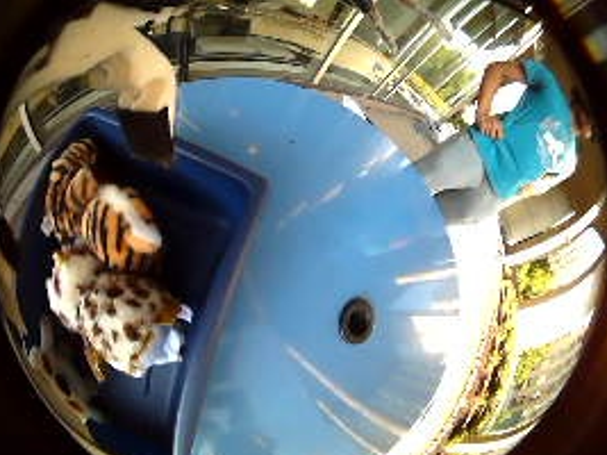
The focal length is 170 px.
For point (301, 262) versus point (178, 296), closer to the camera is point (178, 296).
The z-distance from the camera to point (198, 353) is 3.2 in.
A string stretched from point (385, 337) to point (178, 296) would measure 13.0 in.
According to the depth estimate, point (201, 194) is 6.5 in from the camera.
